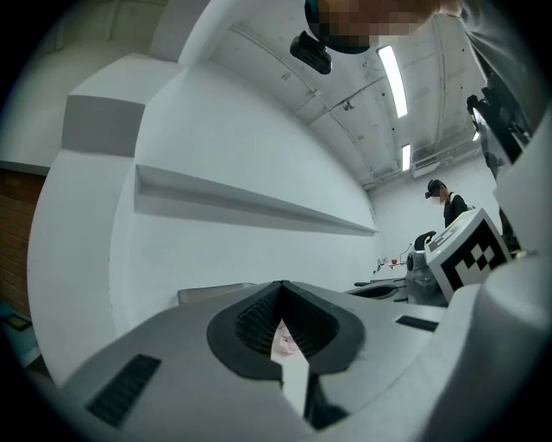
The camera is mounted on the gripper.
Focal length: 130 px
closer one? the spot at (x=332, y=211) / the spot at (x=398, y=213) The spot at (x=332, y=211)
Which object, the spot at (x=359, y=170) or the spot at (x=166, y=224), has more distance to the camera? The spot at (x=359, y=170)
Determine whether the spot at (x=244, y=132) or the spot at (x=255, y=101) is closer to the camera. The spot at (x=244, y=132)
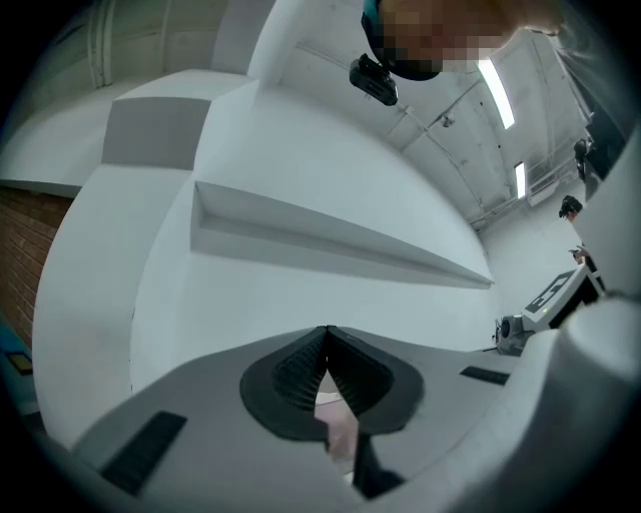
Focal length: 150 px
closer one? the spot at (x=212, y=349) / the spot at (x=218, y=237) The spot at (x=212, y=349)
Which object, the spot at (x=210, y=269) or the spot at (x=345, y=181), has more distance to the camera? The spot at (x=345, y=181)
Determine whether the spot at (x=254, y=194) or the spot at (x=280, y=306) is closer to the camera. The spot at (x=254, y=194)
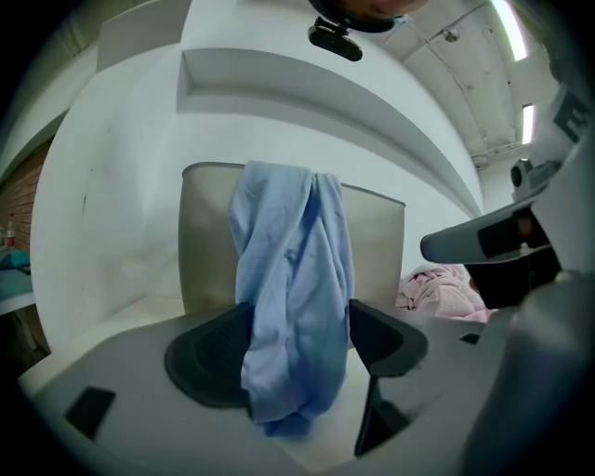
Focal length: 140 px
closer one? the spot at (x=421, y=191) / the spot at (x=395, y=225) The spot at (x=395, y=225)
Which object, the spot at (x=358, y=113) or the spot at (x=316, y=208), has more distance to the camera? The spot at (x=358, y=113)
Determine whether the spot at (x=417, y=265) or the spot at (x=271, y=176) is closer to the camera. The spot at (x=271, y=176)
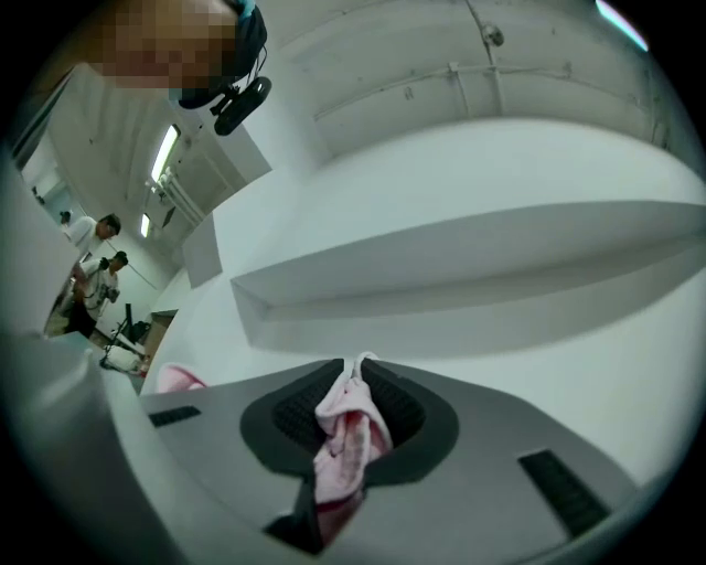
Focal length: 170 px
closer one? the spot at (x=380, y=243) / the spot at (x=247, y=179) The spot at (x=380, y=243)
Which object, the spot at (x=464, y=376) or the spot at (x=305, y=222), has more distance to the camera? The spot at (x=305, y=222)
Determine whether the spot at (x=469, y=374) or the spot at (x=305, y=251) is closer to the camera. The spot at (x=469, y=374)
